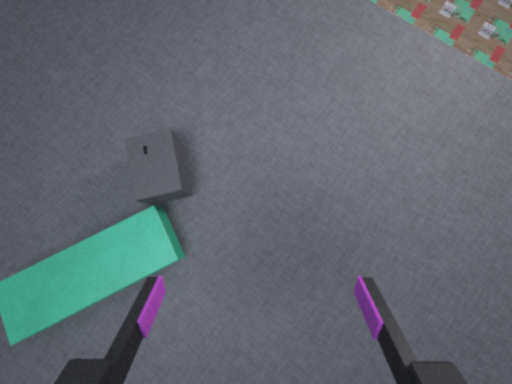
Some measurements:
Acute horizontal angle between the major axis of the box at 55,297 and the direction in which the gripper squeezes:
27°
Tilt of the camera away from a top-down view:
10°
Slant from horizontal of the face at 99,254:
0°
